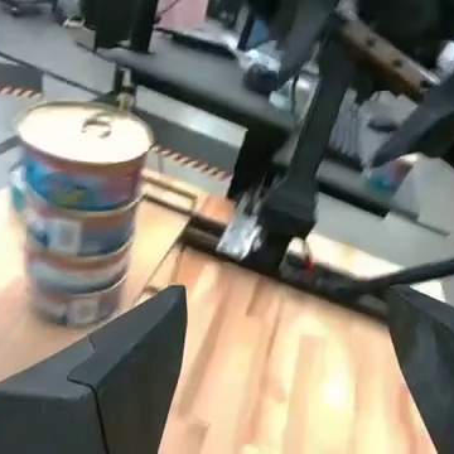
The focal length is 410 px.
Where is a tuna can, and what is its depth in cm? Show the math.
Position in the image: (87, 140)
Endpoints: (24, 154), (144, 159)
Apparent size = sqrt((144 - 24)^2 + (159 - 154)^2) = 120 px
True size ≈ 7.3 cm
Distance from the camera = focal length * true size / apparent size = 410 * 7.3 / 120 = 24.9 cm
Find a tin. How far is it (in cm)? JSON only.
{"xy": [69, 309], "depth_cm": 32.1}
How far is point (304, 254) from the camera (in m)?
0.746
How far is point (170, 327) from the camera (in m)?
0.089
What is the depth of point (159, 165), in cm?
249.9
